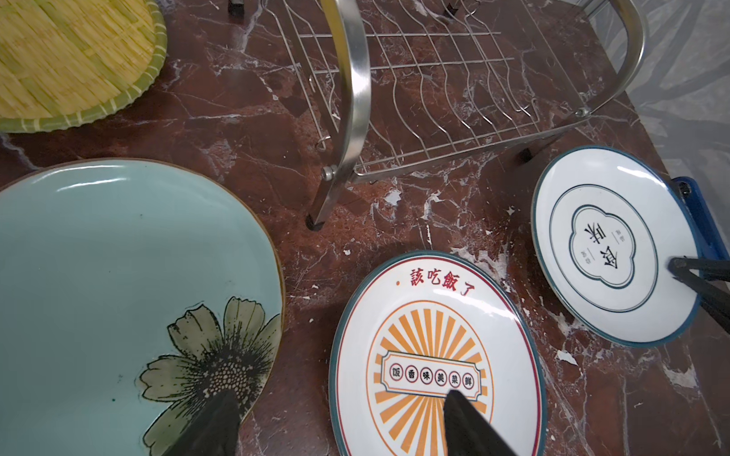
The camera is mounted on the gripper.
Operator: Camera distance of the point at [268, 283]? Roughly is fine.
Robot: The estimated depth of the point at [268, 283] from the camera is 22 cm.
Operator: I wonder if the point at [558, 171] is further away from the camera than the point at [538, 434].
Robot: Yes
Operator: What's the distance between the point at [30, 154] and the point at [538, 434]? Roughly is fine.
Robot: The real-world distance between the point at [30, 154] and the point at [538, 434] is approximately 44 cm.
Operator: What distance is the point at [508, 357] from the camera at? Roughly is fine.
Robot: The camera sees the point at [508, 357] at a depth of 29 cm.
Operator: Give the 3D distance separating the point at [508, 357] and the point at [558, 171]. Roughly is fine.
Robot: The point at [508, 357] and the point at [558, 171] are 19 cm apart.
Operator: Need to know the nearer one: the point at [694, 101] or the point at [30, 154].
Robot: Between the point at [30, 154] and the point at [694, 101], the nearer to the camera turns out to be the point at [30, 154].
